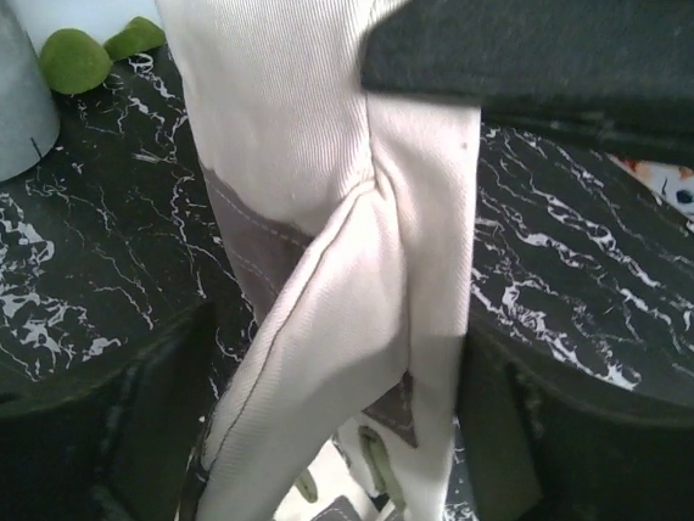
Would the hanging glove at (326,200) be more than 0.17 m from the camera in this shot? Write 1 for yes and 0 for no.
0
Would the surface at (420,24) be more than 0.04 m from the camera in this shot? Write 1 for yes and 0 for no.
1
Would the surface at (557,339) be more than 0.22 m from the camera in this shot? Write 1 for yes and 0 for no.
1
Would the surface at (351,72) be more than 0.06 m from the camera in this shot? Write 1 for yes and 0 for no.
1
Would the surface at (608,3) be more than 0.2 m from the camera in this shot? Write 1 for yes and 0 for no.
0
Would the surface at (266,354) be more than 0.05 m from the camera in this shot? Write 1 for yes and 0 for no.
1
